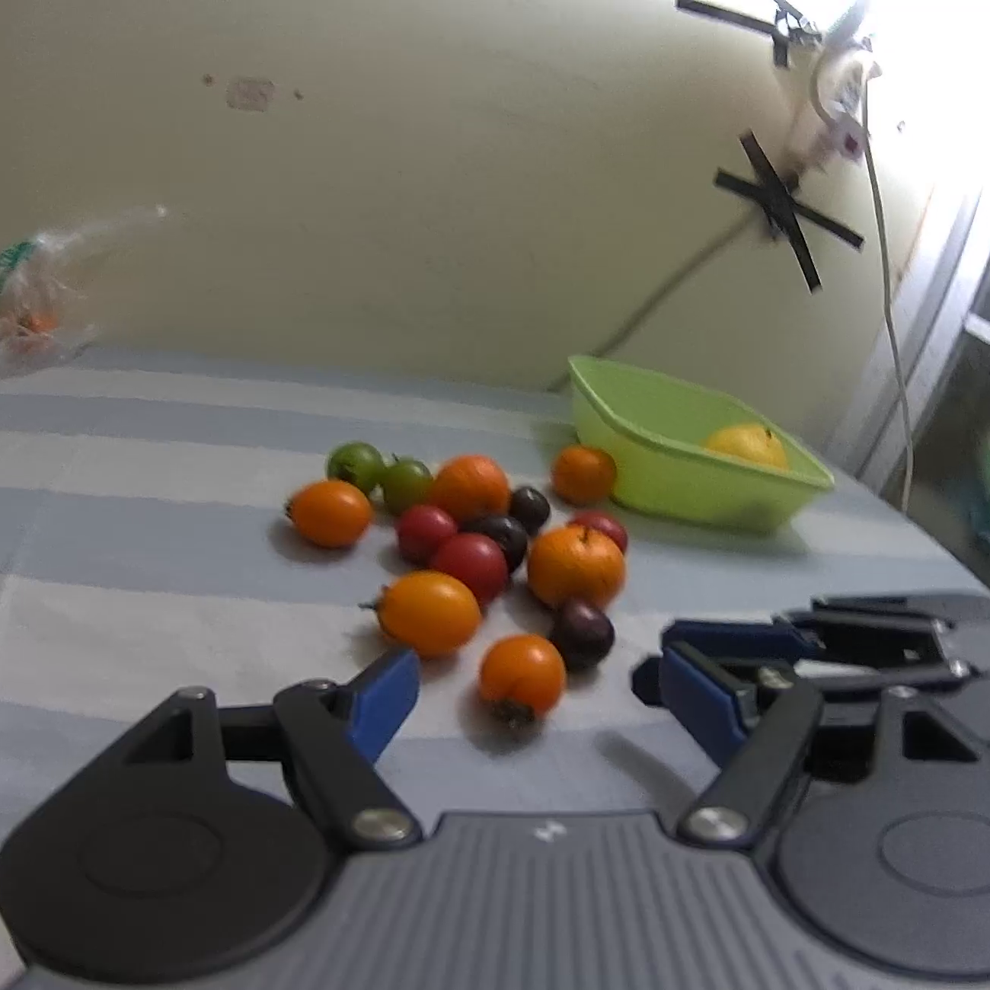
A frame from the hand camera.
**Turning the camera which way, right or left, would succeed in moving the light green tub at pixel (696, 450) toward the centre of the frame?**
right

**Would the part of the light green tub at pixel (696, 450) be in the half of this photo touching the neighbouring image if the neighbour went on the left?**
no

**Reading the picture as a north-up map, is the orange fruit at pixel (522, 675) further north than the small orange at pixel (584, 473)?**
no

